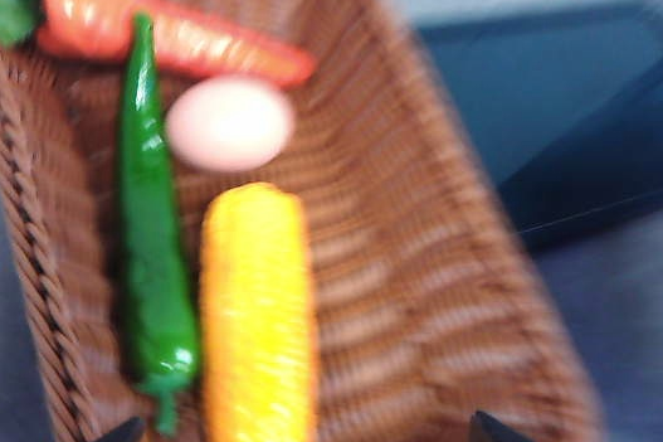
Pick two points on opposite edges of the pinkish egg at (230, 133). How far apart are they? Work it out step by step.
True span ≈ 4.6 cm
Edges: (230, 76), (230, 171)
Span in the image = 171 − 76 = 95 px
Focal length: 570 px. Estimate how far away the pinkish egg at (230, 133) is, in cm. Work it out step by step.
Depth = focal length × true span / span in the image = 570 × 4.6 / 95 = 27.6 cm
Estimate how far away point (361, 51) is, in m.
0.31
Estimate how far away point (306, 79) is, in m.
0.33
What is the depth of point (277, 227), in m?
0.25
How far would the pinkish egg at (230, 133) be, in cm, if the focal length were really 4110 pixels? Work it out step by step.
Depth = focal length × true span / span in the image = 4110 × 4.6 / 95 = 199.0 cm
